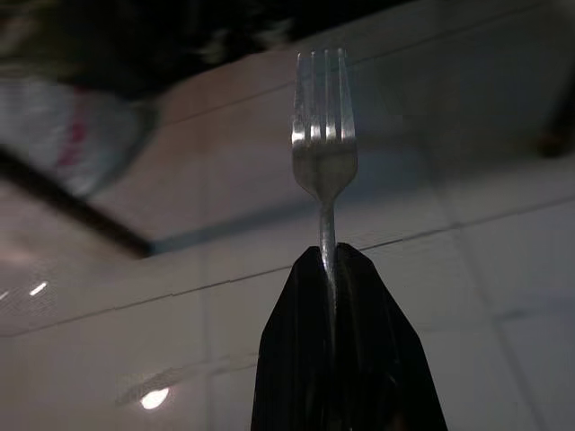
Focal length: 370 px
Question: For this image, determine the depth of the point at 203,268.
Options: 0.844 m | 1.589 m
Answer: 0.844 m

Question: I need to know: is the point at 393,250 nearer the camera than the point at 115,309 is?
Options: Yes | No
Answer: Yes

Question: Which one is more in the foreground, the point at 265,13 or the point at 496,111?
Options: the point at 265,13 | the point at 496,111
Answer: the point at 496,111

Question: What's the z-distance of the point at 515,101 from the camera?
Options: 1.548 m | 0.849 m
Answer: 0.849 m

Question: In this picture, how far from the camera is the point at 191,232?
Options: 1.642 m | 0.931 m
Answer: 0.931 m

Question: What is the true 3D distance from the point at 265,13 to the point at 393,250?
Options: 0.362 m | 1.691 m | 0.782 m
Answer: 0.782 m

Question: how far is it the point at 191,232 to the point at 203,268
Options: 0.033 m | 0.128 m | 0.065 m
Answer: 0.128 m

